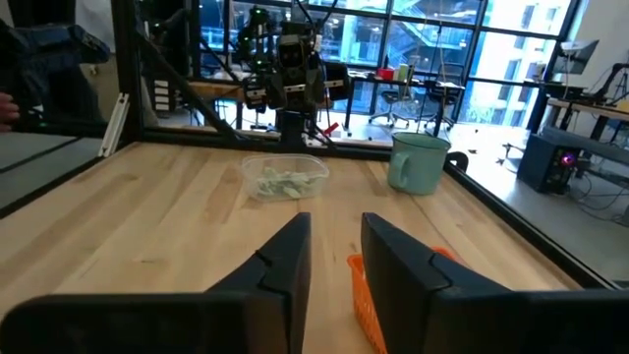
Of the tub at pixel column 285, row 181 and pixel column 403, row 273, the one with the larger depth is the tub at pixel column 285, row 181.
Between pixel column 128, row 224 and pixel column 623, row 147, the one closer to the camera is pixel column 128, row 224.
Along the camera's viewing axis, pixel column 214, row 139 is 74.5 centimetres out.
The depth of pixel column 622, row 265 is 200.6 centimetres.
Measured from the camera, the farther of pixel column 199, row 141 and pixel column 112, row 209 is pixel column 199, row 141.
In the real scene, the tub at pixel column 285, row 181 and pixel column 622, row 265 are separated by 255.2 centimetres, point to point.
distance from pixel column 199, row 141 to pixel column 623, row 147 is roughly 380.9 centimetres
